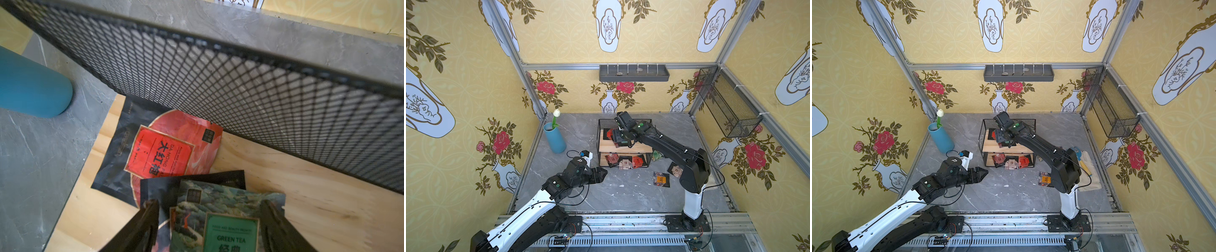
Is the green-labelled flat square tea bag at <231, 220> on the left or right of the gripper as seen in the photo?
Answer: right
